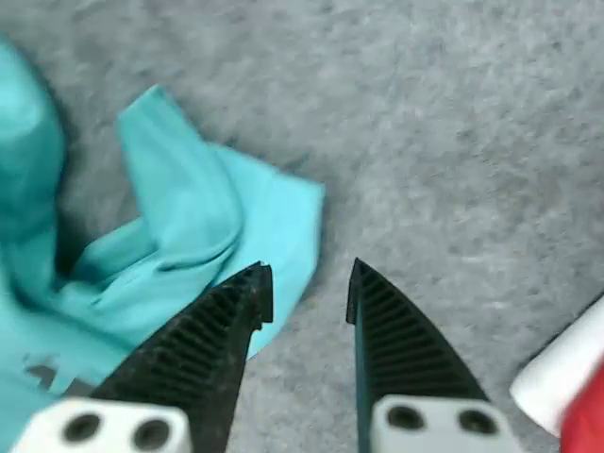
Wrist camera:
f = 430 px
Between the surface at (102, 18) and the surface at (219, 256), the greater distance from the camera belongs to the surface at (219, 256).
From the viewpoint of this photo, the surface at (268, 56) is 16.1 centimeters away.
Measured point to point, the surface at (184, 210) and the teal sleeve @ (218, 216) are 1.5 centimeters apart.
Looking through the camera, the teal sleeve @ (218, 216) is about 18.7 centimeters away.
The surface at (219, 256) and the surface at (268, 56) are 8.8 centimeters apart.
In this photo, of the surface at (375, 33) and the surface at (184, 210), the one closer to the camera is the surface at (375, 33).
